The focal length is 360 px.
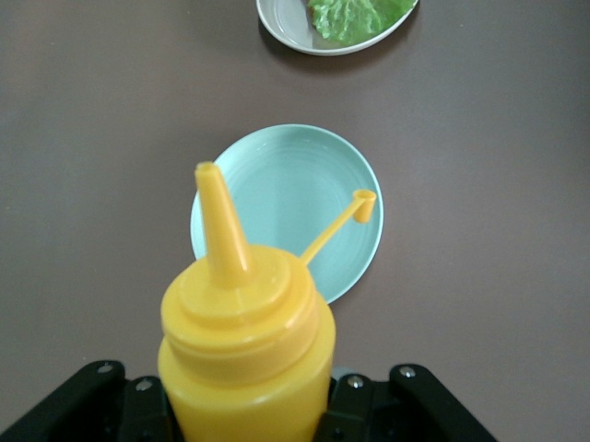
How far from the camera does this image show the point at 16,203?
0.468m

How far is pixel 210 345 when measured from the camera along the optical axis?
3.23 inches

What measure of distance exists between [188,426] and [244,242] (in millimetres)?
51

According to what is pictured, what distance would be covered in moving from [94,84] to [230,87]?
0.674 feet

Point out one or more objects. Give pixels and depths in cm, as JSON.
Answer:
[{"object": "yellow squeeze bottle", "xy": [245, 354], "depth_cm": 8.6}]

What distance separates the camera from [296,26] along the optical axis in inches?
16.78

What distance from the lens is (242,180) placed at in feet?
1.296

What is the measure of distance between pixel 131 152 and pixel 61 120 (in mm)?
132

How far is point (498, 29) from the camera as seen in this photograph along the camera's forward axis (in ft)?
1.258

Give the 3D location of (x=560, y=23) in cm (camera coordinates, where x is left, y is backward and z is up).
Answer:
(-27.5, -37.1, 20.8)

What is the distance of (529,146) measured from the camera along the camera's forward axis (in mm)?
348

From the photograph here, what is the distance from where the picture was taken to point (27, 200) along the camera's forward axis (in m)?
0.465

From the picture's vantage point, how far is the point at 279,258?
0.330 feet

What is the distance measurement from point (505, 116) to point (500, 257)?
0.145 metres

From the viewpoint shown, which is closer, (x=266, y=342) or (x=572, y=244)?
(x=266, y=342)

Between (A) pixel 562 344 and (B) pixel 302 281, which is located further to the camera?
(A) pixel 562 344

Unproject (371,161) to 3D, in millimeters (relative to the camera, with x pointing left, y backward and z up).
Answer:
(-78, -379, 65)

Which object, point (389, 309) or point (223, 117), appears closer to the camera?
point (389, 309)
